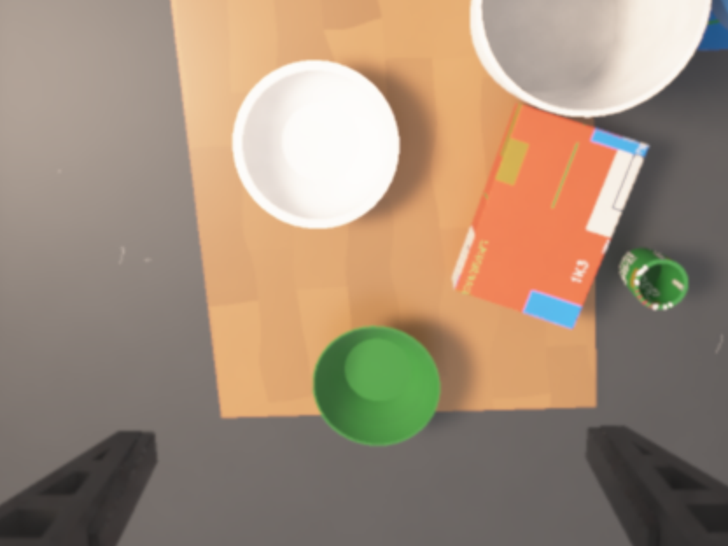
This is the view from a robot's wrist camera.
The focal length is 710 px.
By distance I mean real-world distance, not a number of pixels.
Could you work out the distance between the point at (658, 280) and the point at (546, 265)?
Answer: around 8.1cm
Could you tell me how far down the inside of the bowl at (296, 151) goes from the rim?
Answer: around 2.6cm
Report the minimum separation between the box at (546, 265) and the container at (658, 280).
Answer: around 2.1cm
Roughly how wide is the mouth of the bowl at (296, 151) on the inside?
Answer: around 8.8cm
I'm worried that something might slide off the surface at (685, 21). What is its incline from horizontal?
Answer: around 89 deg
